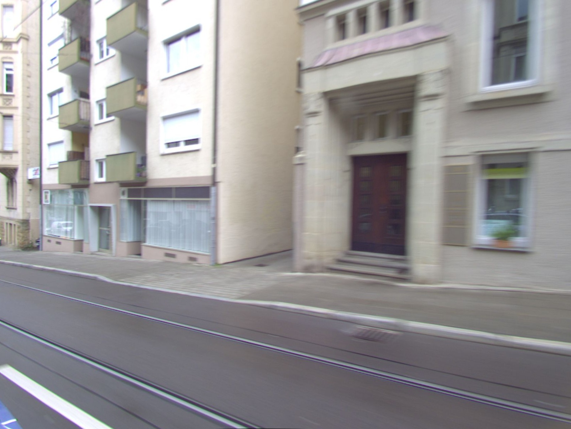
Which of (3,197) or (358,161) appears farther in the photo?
(3,197)

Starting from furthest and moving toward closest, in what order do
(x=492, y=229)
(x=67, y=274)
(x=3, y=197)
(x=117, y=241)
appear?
1. (x=3, y=197)
2. (x=117, y=241)
3. (x=67, y=274)
4. (x=492, y=229)

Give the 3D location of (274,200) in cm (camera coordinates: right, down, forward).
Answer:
(-42, -49, 1322)

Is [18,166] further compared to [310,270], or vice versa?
[18,166]

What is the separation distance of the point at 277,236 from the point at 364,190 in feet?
16.4

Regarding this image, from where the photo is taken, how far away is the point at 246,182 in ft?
39.0

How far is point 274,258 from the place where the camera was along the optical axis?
40.0 ft

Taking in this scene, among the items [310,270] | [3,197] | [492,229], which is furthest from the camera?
[3,197]

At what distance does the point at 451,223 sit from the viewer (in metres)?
7.26

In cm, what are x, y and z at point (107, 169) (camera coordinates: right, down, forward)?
(-710, -173, 1375)

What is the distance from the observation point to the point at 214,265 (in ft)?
35.4

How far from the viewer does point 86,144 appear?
1760 centimetres

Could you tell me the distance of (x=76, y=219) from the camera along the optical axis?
1734 centimetres

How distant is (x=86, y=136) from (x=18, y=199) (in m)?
8.73

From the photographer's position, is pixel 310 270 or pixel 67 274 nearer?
pixel 310 270

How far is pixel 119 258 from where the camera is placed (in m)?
13.5

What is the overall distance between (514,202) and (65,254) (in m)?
17.7

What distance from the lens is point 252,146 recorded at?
39.6 feet

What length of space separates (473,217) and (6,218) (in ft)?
95.6

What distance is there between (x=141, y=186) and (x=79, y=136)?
6818 millimetres

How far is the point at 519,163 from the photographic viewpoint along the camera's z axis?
6978 millimetres

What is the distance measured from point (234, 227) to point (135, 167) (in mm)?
4551

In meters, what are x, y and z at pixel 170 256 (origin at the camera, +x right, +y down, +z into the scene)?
(-4.08, 1.45, 12.36)
